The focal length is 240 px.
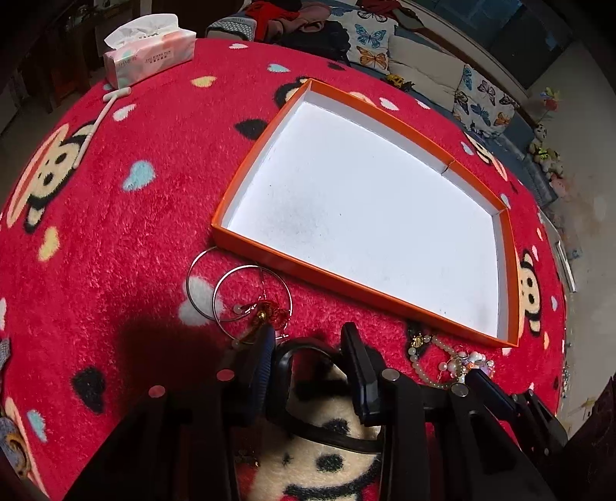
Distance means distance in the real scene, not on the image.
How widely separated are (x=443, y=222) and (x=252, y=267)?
19.2 centimetres

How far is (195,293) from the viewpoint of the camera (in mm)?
133

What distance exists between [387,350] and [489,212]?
0.258m

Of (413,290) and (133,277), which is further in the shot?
(413,290)

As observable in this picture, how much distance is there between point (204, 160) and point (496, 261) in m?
0.341

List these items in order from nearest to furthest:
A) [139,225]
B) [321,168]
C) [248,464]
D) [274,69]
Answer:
1. [248,464]
2. [139,225]
3. [321,168]
4. [274,69]

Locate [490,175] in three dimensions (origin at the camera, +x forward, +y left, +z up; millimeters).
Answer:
(305, -323, 165)

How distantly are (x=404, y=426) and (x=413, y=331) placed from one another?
5.07 inches

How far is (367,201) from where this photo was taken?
189 mm

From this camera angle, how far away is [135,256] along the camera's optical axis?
0.416 feet

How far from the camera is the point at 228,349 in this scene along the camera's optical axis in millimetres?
129

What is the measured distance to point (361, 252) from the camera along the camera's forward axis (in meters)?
0.172

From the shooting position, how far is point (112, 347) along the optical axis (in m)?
0.106

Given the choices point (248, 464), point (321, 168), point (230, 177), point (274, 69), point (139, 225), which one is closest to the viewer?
point (248, 464)

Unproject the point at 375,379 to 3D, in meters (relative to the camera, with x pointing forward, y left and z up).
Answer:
(0.075, -0.024, -0.039)

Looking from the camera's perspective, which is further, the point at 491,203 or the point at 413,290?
the point at 491,203

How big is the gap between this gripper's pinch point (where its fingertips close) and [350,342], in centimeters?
3.6

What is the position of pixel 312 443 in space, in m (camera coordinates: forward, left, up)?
(0.122, -0.003, -0.112)

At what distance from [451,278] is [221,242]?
197 millimetres

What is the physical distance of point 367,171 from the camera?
0.200 m

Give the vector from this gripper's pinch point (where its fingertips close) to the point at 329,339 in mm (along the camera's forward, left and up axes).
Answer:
(17, -14, -11)

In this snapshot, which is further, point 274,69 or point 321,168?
point 274,69

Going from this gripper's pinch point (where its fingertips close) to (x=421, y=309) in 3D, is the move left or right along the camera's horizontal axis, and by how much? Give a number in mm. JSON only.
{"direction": "right", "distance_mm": 72}

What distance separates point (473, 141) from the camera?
334 millimetres

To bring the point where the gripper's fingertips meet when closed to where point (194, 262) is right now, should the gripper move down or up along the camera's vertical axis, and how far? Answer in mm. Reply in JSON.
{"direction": "up", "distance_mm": 38}

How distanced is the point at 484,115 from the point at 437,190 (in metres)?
1.812

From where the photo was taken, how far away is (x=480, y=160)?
1.017 feet
